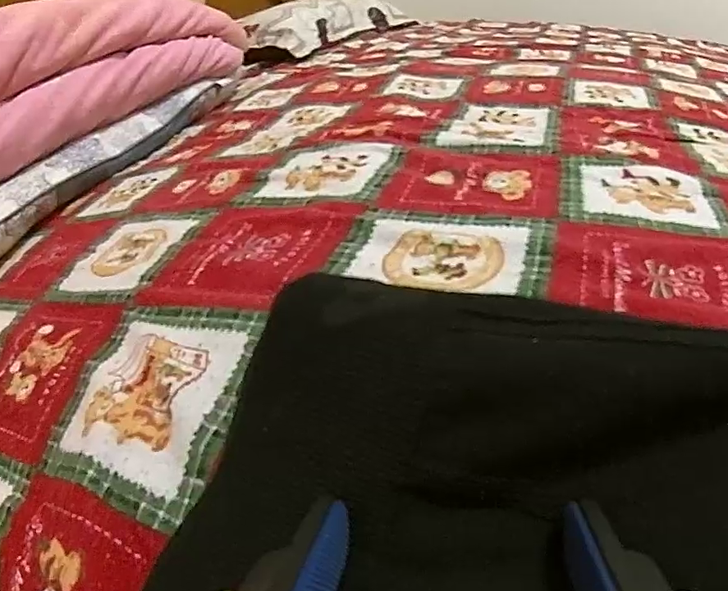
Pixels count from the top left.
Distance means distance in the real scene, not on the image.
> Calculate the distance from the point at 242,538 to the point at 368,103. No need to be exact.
452 millimetres
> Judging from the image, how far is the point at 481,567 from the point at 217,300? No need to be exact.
166 millimetres
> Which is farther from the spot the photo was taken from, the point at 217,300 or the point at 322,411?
the point at 217,300
